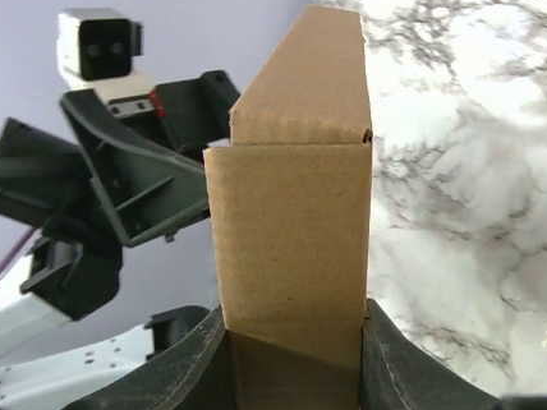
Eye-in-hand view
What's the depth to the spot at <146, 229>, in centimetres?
31.6
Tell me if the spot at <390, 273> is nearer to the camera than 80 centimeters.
Yep.
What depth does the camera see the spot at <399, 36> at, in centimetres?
50.7
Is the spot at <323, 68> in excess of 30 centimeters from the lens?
Nope.
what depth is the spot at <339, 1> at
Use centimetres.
65.2
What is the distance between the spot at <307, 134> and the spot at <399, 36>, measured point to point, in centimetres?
45.3
